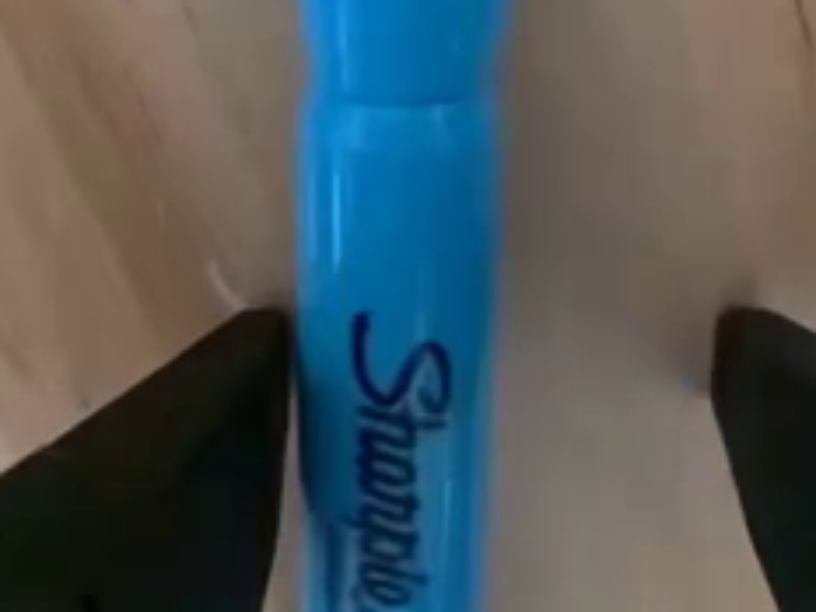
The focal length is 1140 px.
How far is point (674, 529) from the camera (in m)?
0.12
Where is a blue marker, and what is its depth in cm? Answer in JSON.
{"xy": [397, 197], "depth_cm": 8.5}
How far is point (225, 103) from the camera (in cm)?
9.9
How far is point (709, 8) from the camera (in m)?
0.10
